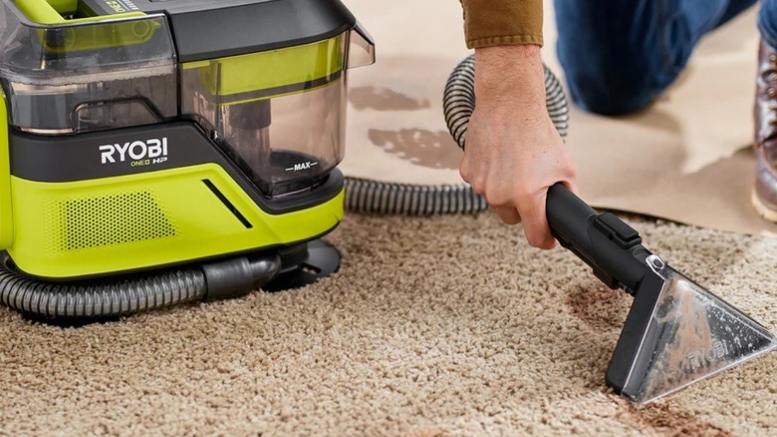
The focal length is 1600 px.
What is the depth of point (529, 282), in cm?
152.0
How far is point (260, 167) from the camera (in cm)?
144.9
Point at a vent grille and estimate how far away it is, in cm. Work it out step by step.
Pixel: (110, 220)
Edges: (55, 222), (167, 216)
Size in pixels = sqrt((167 - 55)^2 + (222 - 216)^2) = 112 px
Physical size ≈ 9.8 cm
Distance = focal length * physical size / size in pixels = 1600 * 9.8 / 112 = 140.0 cm
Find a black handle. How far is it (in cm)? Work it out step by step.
Pixel: (597, 239)
Edges: (548, 196), (642, 278)
Size in pixels = sqrt((642 - 548)^2 + (278 - 196)^2) = 125 px
Physical size ≈ 10.5 cm
Distance = focal length * physical size / size in pixels = 1600 * 10.5 / 125 = 134.4 cm
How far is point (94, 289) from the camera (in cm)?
141.1
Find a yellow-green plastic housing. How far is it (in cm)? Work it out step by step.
Pixel: (146, 223)
Edges: (15, 229), (341, 215)
Size in pixels = sqrt((341 - 15)^2 + (229 - 215)^2) = 326 px
Physical size ≈ 28.6 cm
Distance = focal length * physical size / size in pixels = 1600 * 28.6 / 326 = 140.4 cm
